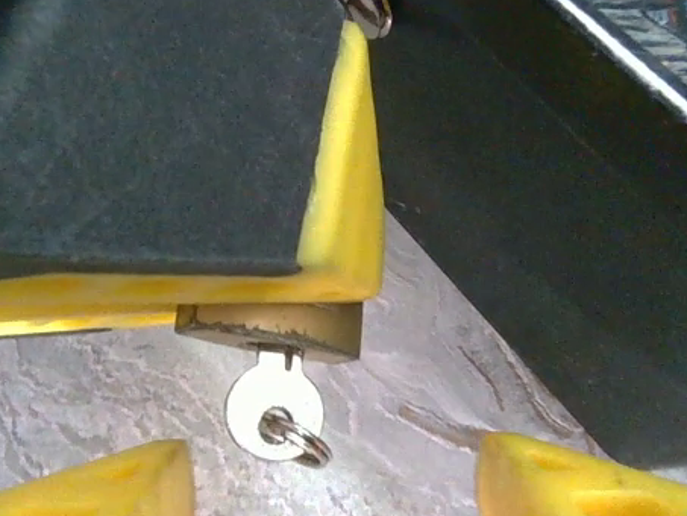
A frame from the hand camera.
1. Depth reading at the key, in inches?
4 inches
